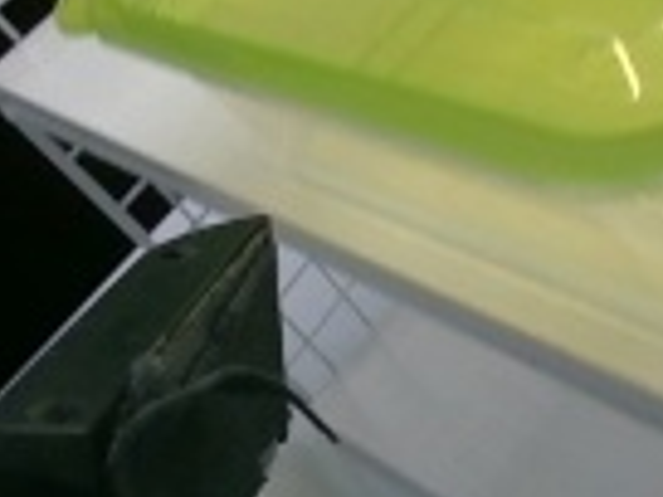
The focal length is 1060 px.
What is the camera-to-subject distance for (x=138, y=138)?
0.888 ft

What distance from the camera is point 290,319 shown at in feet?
1.697

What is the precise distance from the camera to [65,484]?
0.075 meters

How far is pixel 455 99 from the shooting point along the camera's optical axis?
0.135m

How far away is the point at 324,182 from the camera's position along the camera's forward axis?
21.9 centimetres

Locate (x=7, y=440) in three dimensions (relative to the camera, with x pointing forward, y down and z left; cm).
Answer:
(7.5, 1.3, 2.0)

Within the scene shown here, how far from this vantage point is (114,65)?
305 millimetres

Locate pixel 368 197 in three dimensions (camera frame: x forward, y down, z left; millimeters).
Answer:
(209, -10, -8)

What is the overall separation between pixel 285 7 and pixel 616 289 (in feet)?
0.269

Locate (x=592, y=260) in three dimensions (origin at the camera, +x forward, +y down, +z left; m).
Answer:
(0.167, 0.002, -0.042)

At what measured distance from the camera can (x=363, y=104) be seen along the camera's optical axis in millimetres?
146

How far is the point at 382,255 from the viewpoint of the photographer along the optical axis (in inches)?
7.73

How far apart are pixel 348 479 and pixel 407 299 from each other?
25.6cm

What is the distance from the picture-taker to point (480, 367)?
0.415 metres

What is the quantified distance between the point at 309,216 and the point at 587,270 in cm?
6.6
